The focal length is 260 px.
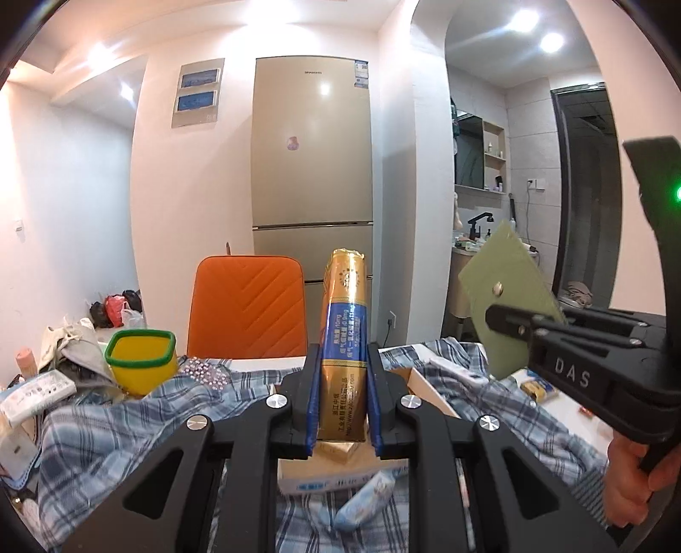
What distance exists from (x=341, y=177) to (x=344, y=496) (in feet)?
3.536

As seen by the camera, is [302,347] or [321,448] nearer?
[321,448]

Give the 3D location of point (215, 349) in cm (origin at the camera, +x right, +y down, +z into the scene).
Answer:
(-36.7, 19.4, 69.8)

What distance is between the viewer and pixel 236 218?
57.97 inches

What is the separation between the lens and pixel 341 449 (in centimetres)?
27.6

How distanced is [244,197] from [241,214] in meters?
0.103

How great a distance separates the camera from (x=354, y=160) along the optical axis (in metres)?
1.039

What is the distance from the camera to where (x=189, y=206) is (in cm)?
138.2

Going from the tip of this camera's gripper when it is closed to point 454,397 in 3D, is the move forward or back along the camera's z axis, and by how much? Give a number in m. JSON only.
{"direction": "forward", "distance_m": 0.256}

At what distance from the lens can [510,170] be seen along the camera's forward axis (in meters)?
1.750

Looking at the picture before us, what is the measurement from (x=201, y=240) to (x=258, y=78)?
102.4cm

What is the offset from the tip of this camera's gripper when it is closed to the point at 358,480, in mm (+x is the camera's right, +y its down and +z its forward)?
(21, 183, 100)

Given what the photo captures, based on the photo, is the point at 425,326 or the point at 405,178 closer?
the point at 405,178

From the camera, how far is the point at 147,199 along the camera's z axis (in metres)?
1.294

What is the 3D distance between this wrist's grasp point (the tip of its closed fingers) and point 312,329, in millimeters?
1100

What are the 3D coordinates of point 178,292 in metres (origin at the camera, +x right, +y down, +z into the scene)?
(-1.073, 0.054, 1.514)

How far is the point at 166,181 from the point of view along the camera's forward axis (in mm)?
1298

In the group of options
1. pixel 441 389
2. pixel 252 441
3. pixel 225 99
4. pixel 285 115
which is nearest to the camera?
pixel 252 441

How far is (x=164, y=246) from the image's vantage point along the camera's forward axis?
4.628 feet

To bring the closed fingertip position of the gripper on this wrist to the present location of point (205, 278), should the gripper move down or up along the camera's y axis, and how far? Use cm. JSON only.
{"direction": "up", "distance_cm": 5.0}

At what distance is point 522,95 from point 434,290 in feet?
6.375

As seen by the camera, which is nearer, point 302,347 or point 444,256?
point 302,347

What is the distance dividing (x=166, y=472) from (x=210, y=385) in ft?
1.338

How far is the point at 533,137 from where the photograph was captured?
1426 mm

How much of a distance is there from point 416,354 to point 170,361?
486 millimetres

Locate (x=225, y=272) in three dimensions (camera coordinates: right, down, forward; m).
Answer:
(-0.323, -0.034, 0.691)

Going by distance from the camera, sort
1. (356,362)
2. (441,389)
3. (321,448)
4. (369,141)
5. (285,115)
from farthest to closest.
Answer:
(369,141)
(285,115)
(441,389)
(321,448)
(356,362)
